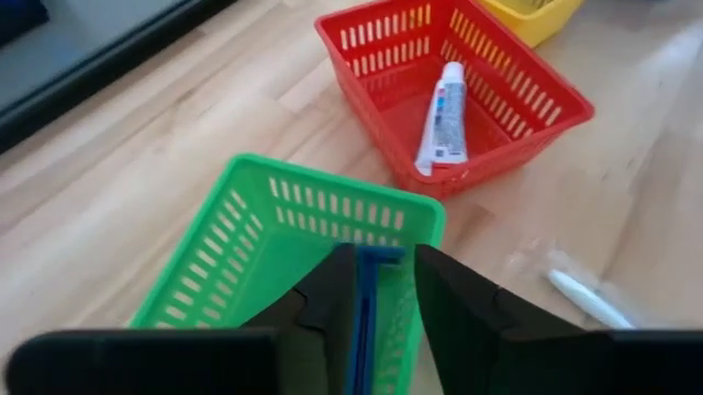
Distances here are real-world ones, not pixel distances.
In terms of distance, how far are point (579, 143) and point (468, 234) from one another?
115 millimetres

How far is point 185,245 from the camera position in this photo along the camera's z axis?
0.523 feet

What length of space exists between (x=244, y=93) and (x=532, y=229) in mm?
236

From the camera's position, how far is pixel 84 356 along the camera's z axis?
0.115 ft

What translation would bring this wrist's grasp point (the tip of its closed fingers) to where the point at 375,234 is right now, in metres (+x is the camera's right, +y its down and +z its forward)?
(0.001, -0.001, 0.084)

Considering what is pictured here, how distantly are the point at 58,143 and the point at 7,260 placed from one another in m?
0.095

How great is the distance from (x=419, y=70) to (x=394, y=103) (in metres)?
0.042

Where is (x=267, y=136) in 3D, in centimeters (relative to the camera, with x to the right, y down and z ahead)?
(-6.5, -4.8, 26.5)

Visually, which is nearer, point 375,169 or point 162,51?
point 375,169

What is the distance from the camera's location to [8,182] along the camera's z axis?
9.87 inches

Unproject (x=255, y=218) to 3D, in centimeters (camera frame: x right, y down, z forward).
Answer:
(-5.7, 1.0, 20.4)

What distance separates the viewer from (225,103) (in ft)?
0.930

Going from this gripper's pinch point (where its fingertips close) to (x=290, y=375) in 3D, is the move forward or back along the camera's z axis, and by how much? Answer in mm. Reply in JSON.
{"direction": "back", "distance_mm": 68}

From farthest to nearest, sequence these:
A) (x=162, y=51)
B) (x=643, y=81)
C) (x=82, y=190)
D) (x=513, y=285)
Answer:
(x=162, y=51)
(x=643, y=81)
(x=82, y=190)
(x=513, y=285)

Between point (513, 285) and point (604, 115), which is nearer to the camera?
point (513, 285)

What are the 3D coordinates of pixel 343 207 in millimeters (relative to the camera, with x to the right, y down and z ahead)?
(-6, 4, 185)

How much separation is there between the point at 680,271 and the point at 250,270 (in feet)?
0.815

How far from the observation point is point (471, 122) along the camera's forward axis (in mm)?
261

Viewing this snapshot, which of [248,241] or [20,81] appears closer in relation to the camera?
[248,241]

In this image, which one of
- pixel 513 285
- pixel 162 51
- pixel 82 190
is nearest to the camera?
pixel 513 285

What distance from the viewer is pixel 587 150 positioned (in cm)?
24.9

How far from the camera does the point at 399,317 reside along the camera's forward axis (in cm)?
17.4

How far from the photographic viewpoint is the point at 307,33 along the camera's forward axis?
0.326m

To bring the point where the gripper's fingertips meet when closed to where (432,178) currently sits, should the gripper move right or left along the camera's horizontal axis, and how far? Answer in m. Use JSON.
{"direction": "right", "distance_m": 0.028}

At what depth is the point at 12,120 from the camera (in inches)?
10.26

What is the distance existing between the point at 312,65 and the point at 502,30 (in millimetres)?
152

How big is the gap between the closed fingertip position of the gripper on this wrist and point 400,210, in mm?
65
